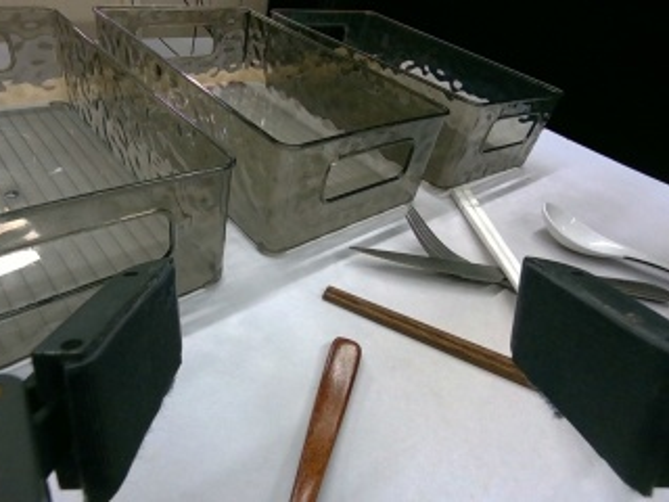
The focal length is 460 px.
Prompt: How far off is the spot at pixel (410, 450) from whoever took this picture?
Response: 8 in.

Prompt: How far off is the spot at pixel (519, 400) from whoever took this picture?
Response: 9 in.

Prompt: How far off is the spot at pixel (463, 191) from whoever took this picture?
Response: 15 in.

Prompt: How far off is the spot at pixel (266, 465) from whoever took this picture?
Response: 7 in.

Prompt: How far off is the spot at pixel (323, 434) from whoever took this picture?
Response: 7 in.

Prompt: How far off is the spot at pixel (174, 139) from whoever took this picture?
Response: 10 in.

